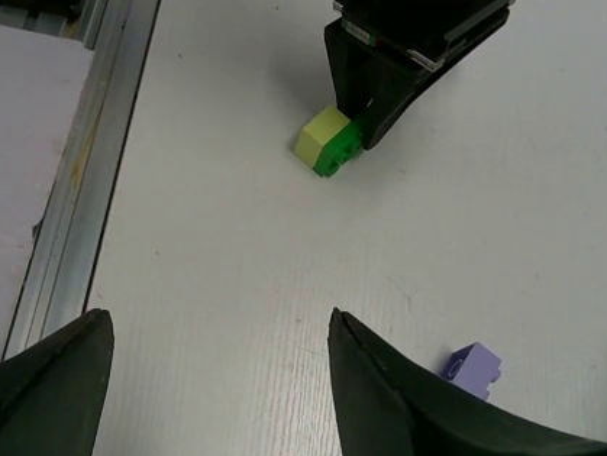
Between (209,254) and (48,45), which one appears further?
(48,45)

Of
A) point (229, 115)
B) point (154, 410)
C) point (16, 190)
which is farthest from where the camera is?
point (229, 115)

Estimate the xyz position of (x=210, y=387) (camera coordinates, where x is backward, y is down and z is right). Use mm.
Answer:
(-338, 97, -57)

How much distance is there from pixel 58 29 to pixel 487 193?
0.35 m

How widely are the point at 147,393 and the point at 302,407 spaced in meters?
0.10

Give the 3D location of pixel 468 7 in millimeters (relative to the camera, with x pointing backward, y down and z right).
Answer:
(-345, -126, 94)

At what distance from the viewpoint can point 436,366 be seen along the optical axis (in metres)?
0.38

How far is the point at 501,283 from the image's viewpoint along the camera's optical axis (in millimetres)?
415

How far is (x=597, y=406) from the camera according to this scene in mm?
391

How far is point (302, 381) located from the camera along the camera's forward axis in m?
0.35

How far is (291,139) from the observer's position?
1.403 feet

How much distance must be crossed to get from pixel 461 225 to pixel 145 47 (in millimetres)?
274

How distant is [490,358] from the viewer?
1.162ft

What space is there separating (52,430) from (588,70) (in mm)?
544

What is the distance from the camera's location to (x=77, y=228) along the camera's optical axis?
36.3cm

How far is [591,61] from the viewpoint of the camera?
1.740 ft

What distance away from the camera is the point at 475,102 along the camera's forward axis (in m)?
0.48

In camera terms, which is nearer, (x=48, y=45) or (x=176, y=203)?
(x=176, y=203)

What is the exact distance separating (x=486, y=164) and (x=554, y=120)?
0.08 metres

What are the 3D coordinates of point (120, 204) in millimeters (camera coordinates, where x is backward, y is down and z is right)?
(-376, -16, -124)

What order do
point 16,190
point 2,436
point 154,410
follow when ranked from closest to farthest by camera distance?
point 2,436
point 154,410
point 16,190

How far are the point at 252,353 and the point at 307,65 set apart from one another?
236 mm
